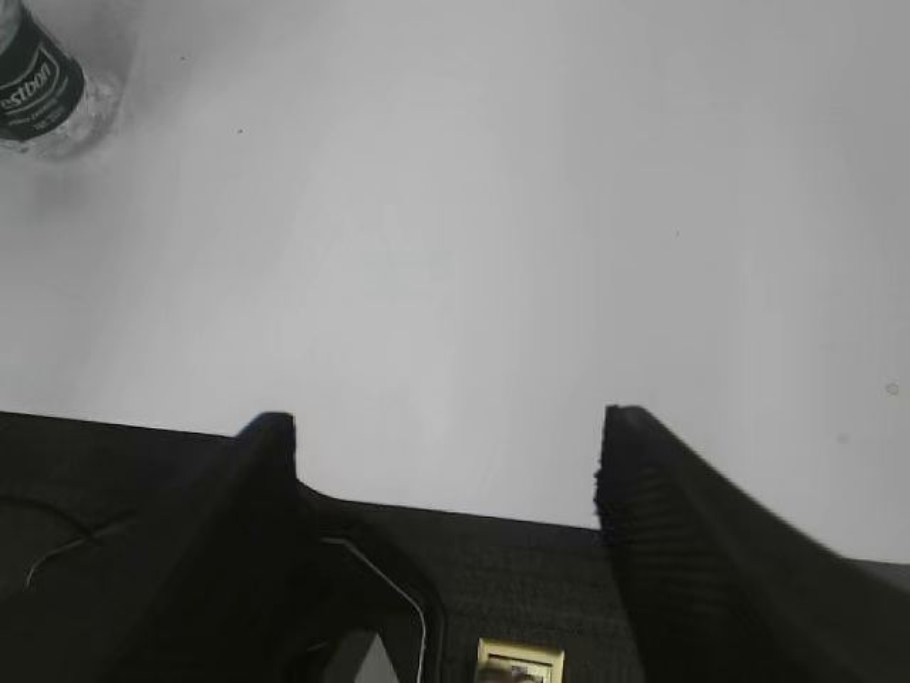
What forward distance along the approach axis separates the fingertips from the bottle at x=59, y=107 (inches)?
9.9 in
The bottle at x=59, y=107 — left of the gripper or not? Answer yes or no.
Yes
